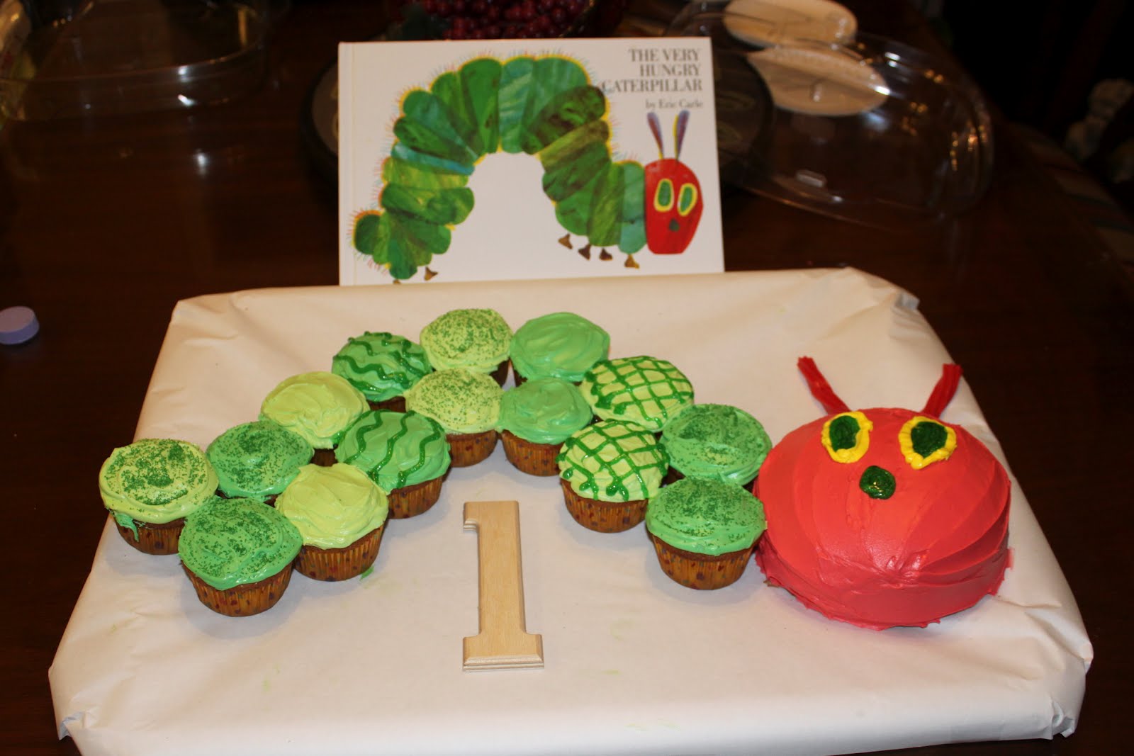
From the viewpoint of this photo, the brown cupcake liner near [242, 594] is 99.5 centimeters away.
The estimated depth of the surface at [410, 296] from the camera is 121.1 centimeters.
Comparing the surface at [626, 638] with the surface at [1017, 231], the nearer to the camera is the surface at [626, 638].
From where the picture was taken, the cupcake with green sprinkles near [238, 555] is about 99.0 centimeters away.
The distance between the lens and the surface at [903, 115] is 138.1 centimeters.
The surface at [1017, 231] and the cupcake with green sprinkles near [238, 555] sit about 70.3 centimeters from each other.
